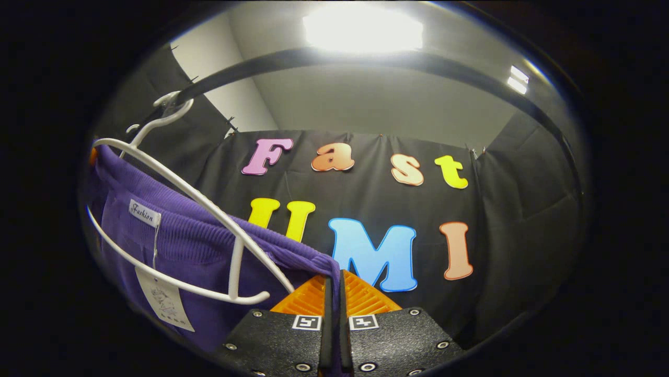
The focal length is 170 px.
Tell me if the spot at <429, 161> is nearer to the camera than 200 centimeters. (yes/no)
Yes.
